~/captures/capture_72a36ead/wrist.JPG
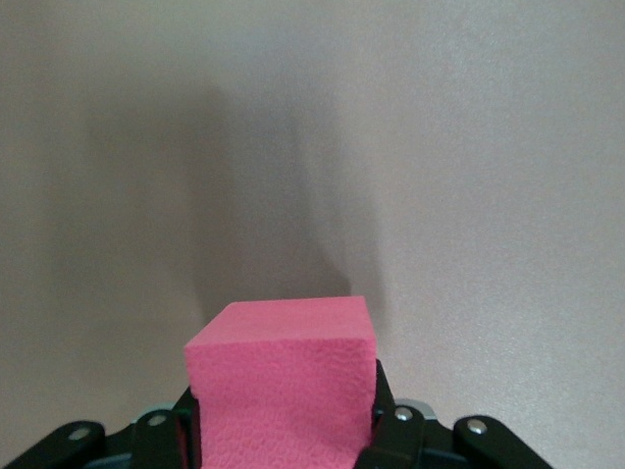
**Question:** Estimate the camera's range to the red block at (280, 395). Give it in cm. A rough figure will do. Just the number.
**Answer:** 12

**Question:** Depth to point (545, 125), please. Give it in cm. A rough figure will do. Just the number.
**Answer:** 19

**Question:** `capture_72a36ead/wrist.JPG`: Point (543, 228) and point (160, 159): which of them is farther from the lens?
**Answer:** point (160, 159)

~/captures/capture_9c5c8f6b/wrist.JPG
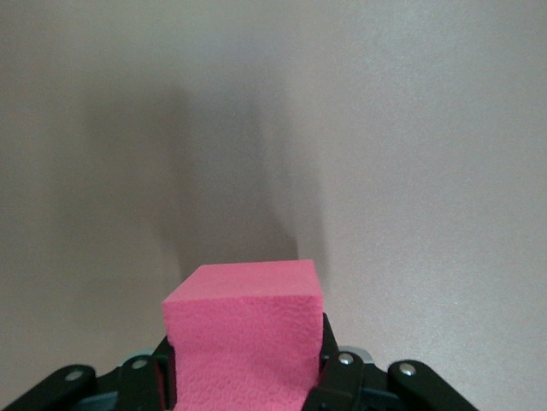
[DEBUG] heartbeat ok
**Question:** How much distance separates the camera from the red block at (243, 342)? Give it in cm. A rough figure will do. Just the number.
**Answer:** 12

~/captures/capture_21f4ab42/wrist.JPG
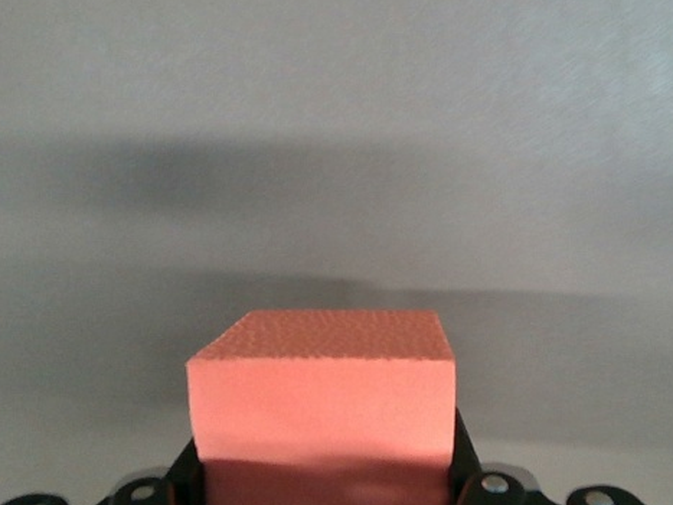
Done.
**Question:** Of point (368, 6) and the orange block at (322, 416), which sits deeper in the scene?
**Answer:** point (368, 6)

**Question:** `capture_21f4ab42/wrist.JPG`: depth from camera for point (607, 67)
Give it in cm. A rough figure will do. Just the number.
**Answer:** 20

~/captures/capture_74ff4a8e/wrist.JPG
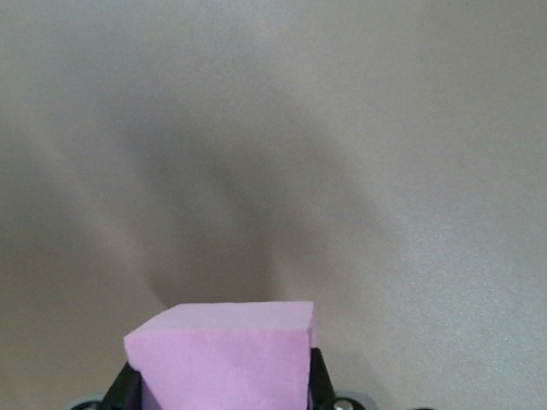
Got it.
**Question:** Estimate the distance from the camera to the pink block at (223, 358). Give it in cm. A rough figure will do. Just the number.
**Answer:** 13

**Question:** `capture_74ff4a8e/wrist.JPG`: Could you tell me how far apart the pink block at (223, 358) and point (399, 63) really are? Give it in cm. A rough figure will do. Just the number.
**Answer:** 20

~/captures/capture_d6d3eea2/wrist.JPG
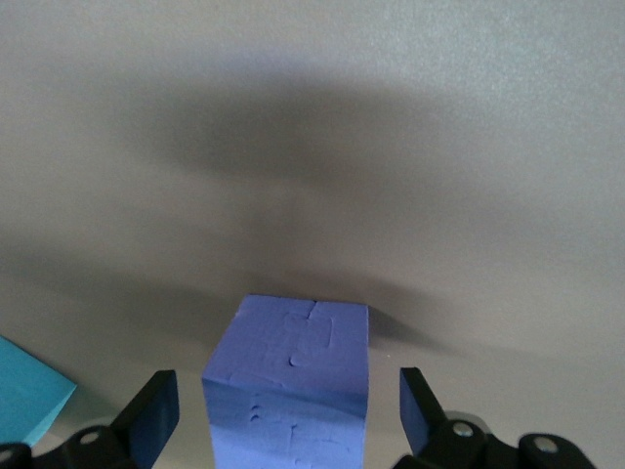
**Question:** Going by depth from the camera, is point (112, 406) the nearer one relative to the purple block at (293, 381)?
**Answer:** No

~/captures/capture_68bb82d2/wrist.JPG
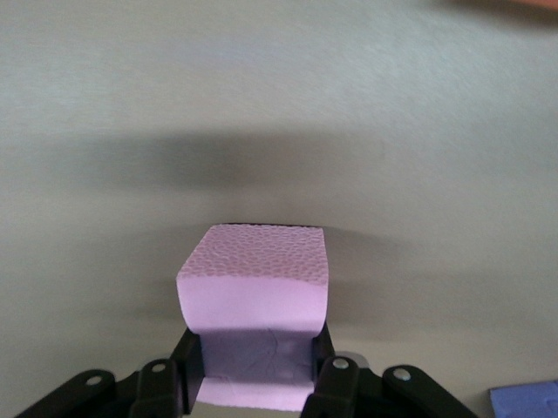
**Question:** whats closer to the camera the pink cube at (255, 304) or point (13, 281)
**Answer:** pink cube at (255, 304)

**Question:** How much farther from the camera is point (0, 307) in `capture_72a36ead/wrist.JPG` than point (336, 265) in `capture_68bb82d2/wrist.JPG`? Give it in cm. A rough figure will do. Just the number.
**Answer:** 4

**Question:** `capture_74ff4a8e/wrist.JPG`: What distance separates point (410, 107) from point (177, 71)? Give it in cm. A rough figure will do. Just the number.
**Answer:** 15

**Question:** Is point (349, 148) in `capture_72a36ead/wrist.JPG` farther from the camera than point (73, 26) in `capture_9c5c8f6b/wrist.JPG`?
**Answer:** No

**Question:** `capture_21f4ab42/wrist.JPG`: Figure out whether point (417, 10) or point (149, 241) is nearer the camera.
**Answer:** point (417, 10)

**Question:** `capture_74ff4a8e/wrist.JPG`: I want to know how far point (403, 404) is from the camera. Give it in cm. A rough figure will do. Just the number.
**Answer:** 25

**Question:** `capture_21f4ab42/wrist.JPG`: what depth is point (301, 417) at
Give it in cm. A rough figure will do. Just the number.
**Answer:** 12

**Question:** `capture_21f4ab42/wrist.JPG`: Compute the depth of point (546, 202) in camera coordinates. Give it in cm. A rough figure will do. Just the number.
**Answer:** 21

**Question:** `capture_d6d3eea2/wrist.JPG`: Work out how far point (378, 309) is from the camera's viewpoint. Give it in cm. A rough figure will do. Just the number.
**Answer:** 18

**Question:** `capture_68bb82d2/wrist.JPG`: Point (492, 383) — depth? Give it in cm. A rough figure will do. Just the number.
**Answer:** 20

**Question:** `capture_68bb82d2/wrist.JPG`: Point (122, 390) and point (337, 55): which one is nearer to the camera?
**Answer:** point (122, 390)

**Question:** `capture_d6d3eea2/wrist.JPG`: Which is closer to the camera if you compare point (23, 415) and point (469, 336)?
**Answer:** point (469, 336)

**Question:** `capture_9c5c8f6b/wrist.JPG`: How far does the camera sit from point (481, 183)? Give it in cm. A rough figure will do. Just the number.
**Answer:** 20

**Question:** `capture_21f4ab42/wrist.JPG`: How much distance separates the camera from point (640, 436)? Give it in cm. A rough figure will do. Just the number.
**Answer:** 23

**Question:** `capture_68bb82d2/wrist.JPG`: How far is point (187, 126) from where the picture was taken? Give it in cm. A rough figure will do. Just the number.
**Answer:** 18

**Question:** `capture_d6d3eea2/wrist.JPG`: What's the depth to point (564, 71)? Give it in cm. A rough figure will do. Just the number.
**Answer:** 13

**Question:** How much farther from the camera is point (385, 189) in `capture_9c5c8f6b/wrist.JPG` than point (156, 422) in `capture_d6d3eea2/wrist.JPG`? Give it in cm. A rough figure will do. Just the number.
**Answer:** 7

